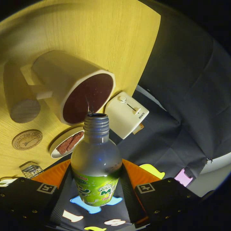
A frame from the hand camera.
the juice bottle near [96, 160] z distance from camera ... 95 mm.
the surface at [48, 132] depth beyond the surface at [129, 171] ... 157 mm.
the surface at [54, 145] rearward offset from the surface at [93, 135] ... 192 mm.
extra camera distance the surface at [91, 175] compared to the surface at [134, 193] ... 26 mm.
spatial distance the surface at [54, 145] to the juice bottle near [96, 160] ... 275 mm.
